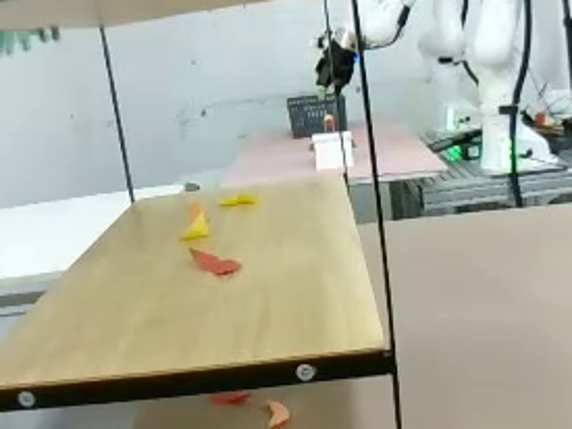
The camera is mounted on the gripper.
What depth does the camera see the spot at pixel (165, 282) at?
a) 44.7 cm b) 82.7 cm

a) 44.7 cm

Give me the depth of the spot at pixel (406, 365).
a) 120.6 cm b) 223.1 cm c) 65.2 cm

c) 65.2 cm

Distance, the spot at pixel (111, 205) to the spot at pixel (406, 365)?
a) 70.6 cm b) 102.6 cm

b) 102.6 cm

